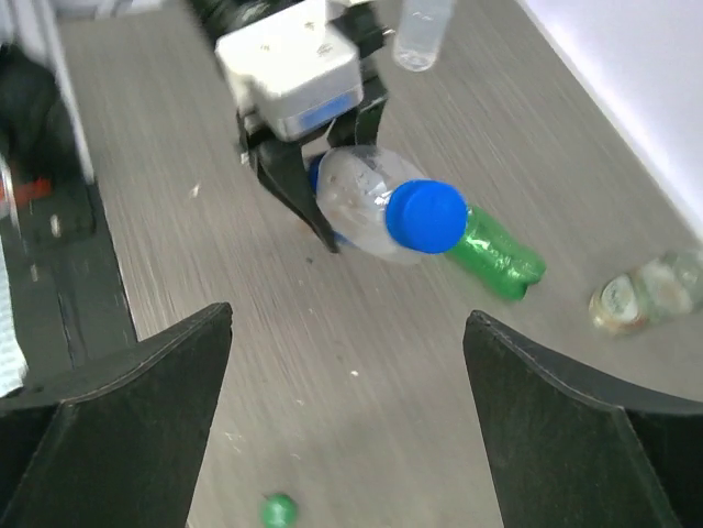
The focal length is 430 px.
1. Seen from the camera, in which direction would pushing the labelled bottle at pixel x=662, y=290 sideways first bring it nearer to the blue cap at pixel x=428, y=211: left or right?
left
2. After rotating this photo by 360 degrees, is the labelled bottle at pixel x=662, y=290 to the right or left of the blue cap at pixel x=428, y=211?
right
3. If y grows downward from the top of the photo, does the blue label at pixel x=333, y=109 have a smaller y than the blue cap at pixel x=428, y=211?
yes
4. Which wording, closer to or farther from, turns 'the blue label at pixel x=333, y=109 is ___ the lens than the labelled bottle at pixel x=662, y=290' into a correct statement?
closer to
